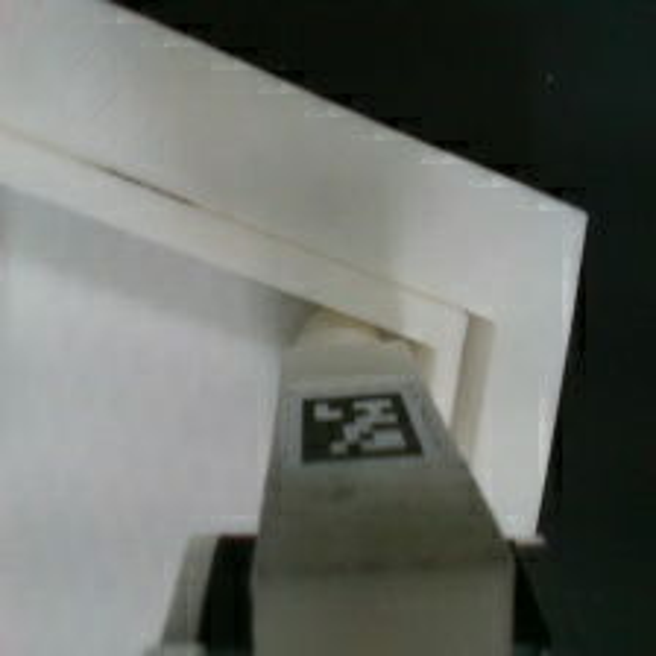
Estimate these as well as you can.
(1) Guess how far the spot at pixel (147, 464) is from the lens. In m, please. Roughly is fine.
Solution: 0.14 m from the camera.
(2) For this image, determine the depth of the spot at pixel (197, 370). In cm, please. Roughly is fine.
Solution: Roughly 14 cm.
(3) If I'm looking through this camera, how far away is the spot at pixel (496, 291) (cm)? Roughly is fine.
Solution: 12 cm or so.
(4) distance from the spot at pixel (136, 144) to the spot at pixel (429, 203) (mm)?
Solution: Best guess: 68 mm.
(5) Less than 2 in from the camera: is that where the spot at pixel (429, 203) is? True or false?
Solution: False.
